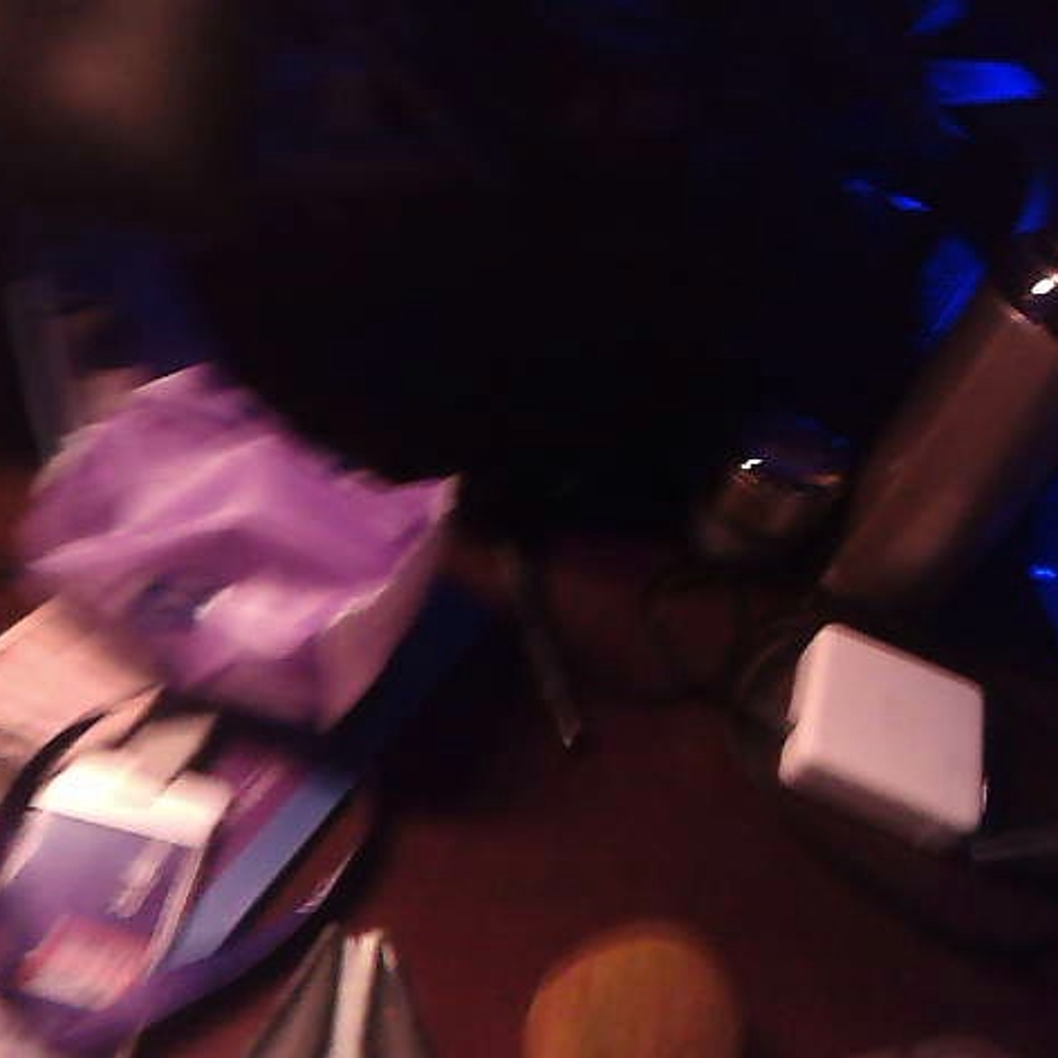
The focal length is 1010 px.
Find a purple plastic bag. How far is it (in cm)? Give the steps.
Pixel: (270, 570)
Endpoints: (52, 462), (406, 626)
Size in pixels = √((406 − 52)² + (626 − 462)²) = 390 px
Actual size ≈ 14.2 cm
Depth = focal length × actual size ÷ size in pixels = 1010 × 14.2 ÷ 390 = 36.8 cm
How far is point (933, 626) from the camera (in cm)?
52.4
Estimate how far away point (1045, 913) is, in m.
0.427
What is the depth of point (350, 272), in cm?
62.3
